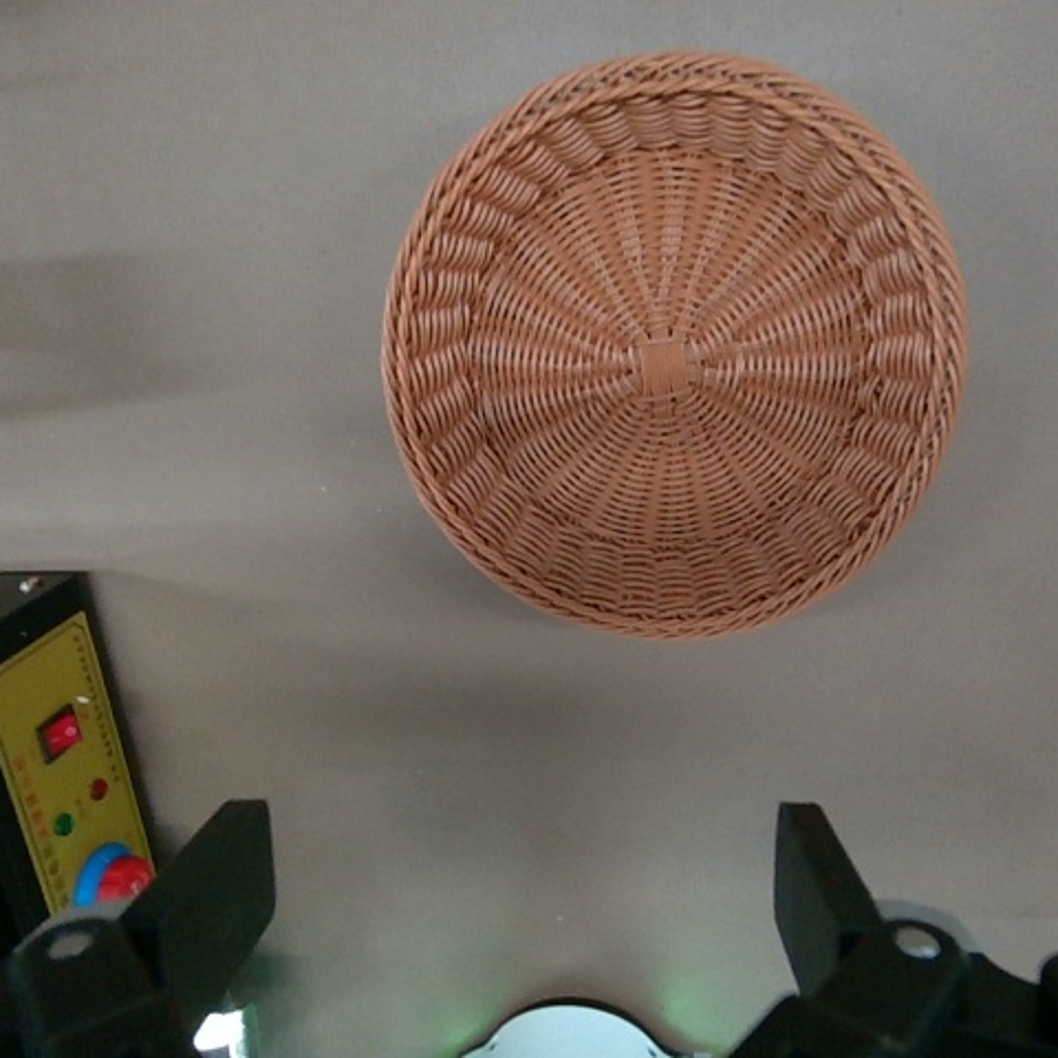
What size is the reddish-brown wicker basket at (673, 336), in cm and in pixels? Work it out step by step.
Actual span ≈ 28.9 cm
Opposite edges: (674, 54), (674, 635)
Span in the image = 635 - 54 = 581 px
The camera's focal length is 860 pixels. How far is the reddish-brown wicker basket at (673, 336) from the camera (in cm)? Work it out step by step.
Depth = focal length · actual span / span in the image = 860 · 28.9 / 581 = 42.8 cm
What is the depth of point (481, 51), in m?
0.439
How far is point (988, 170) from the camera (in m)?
0.439
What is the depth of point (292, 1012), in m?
0.684
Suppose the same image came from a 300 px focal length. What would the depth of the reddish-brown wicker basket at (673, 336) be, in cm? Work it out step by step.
Depth = focal length · actual span / span in the image = 300 · 28.9 / 581 = 14.9 cm
